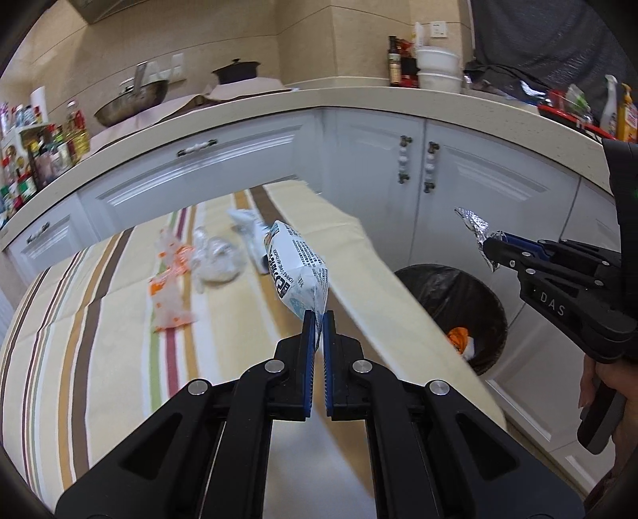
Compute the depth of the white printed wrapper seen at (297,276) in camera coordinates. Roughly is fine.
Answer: 14 centimetres.
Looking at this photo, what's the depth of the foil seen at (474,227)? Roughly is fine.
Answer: 19 centimetres.
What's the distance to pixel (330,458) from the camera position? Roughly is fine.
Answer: 11 centimetres.
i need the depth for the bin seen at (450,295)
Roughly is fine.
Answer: 48 centimetres.
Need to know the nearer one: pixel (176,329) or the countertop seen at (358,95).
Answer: Pixel (176,329).
